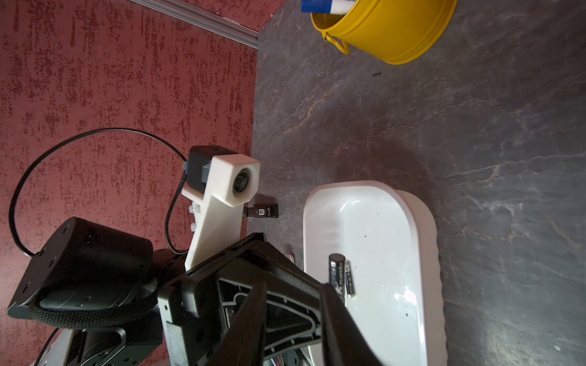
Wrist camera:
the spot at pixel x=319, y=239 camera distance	0.31 meters.
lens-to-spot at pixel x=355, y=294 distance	0.30 meters.
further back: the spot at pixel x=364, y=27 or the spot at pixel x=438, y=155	The spot at pixel x=438, y=155.
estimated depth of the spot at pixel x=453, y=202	0.21 meters.
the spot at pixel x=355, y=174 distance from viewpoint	0.31 meters.
